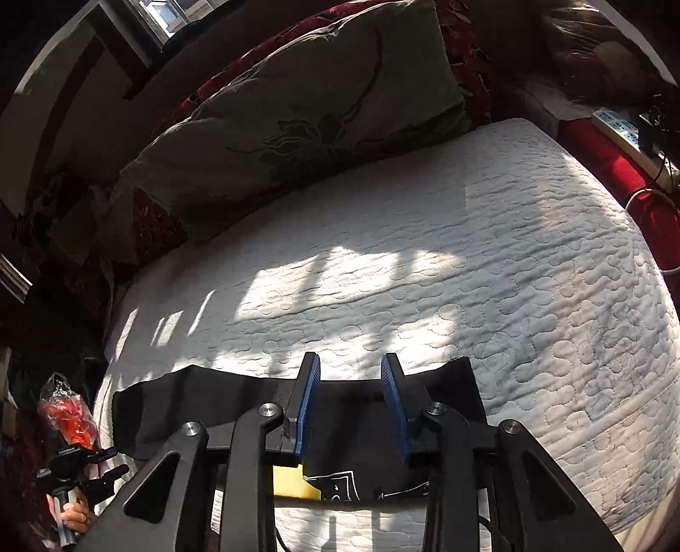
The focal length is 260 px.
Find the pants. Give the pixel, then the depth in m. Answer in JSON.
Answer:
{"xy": [204, 395], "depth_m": 0.247}

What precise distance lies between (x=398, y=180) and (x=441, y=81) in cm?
18.8

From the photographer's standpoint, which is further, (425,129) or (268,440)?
(425,129)

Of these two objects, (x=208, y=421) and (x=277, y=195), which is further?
(x=277, y=195)

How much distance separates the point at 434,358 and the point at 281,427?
6.31 inches

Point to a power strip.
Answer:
(621, 132)

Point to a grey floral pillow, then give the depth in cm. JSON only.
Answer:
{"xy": [306, 115], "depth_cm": 32.6}

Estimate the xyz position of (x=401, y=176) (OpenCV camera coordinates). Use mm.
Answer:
(80, -167, 348)

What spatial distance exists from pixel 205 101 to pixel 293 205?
0.26 meters

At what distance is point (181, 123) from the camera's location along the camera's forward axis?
32.0cm

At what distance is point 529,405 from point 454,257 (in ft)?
0.51

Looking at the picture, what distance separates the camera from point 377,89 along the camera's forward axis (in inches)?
11.58

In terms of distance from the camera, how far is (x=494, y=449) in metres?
0.06

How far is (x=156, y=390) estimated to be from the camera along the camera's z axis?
27.0 centimetres

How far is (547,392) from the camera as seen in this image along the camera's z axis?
14.7cm

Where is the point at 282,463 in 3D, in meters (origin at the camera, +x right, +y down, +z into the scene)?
(-0.020, 0.053, 0.066)

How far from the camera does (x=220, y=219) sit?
484 mm

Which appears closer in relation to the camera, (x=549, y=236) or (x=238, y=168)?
(x=549, y=236)

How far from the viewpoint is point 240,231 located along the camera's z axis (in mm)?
453

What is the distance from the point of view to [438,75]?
27.4cm
